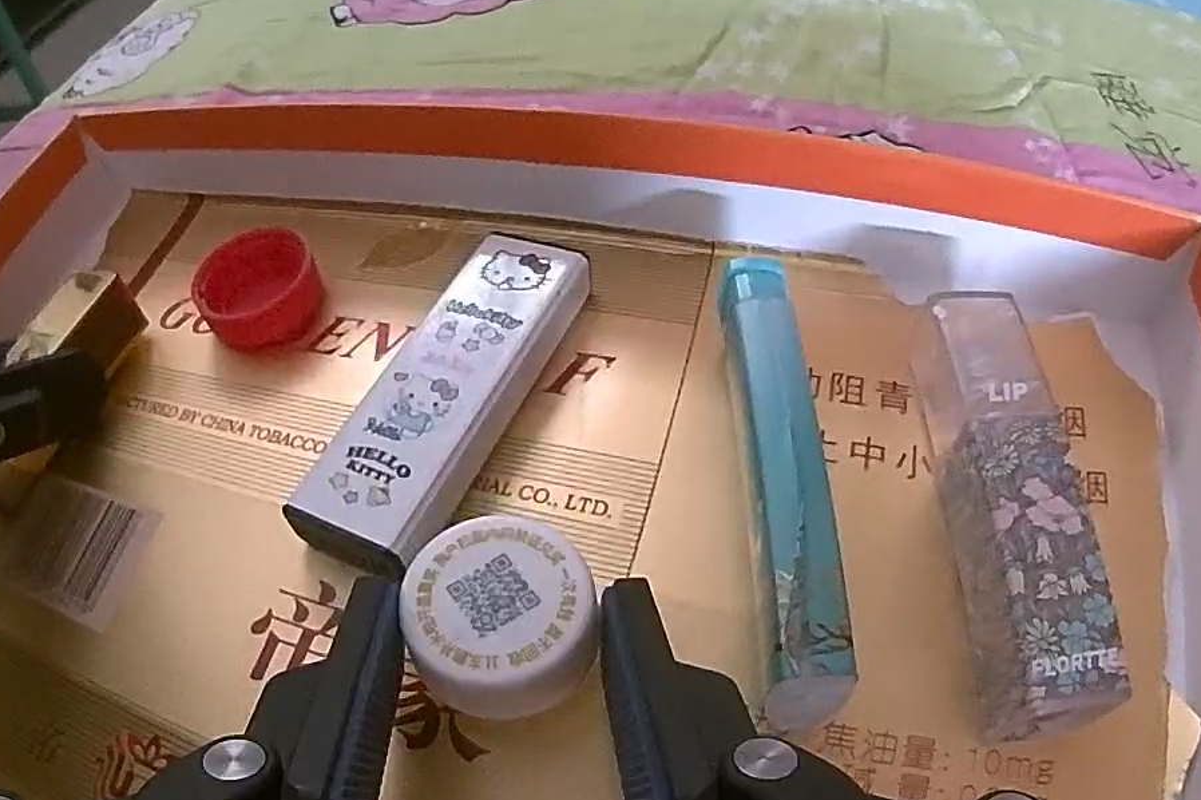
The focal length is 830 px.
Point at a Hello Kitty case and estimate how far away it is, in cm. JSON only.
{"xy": [444, 395], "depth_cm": 15.1}
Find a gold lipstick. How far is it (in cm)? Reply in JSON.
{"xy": [90, 308], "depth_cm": 17.7}
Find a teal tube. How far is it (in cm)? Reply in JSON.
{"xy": [785, 462], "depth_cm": 12.1}
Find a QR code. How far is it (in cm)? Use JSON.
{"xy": [498, 589], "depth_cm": 11.9}
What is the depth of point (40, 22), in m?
2.15
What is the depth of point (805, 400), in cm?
12.8
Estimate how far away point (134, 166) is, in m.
0.23
